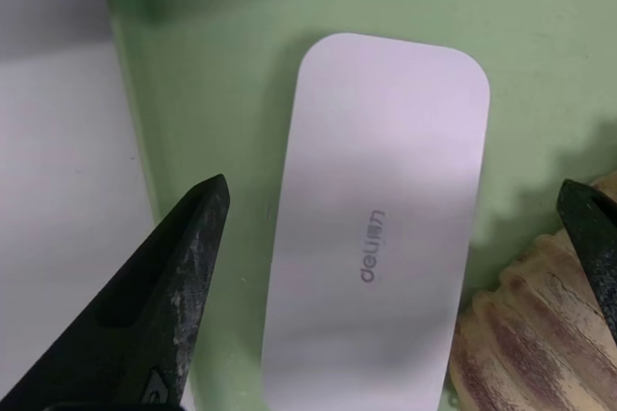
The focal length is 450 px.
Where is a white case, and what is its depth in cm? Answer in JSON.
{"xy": [365, 339], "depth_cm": 14.5}
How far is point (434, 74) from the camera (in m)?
0.141
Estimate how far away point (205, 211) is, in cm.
10.5
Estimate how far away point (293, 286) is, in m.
0.144
